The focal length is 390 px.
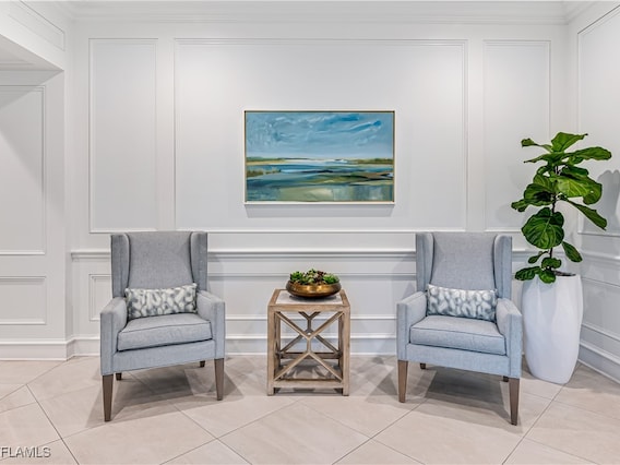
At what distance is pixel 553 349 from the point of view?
266 cm

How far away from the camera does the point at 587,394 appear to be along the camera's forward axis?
2522mm

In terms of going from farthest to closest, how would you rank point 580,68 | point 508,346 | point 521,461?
point 580,68
point 508,346
point 521,461

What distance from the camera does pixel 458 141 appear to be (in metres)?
3.22

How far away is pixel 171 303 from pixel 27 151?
1.80m

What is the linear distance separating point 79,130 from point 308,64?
1.98 metres

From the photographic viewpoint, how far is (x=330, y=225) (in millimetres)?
3277

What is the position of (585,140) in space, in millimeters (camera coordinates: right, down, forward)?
(2221, -742, 3038)

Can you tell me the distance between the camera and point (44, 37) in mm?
2953

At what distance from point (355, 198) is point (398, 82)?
3.43 feet

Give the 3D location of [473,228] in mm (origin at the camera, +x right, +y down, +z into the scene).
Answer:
(1384, -32, 3232)

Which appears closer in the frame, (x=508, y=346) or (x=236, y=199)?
(x=508, y=346)

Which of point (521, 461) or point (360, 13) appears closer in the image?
point (521, 461)

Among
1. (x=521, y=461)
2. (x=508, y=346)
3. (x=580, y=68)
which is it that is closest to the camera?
(x=521, y=461)

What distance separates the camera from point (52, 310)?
10.7 ft

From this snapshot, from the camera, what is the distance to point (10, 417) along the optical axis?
236cm

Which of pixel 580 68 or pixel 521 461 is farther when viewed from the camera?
pixel 580 68

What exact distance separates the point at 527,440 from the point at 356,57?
2.96 m

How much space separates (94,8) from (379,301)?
3369 mm

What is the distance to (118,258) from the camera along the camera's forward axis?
2.81m

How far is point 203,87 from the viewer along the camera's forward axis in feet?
10.8

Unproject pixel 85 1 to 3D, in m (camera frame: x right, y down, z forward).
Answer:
(-1.79, -1.85, 3.17)

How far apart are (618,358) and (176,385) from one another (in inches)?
124
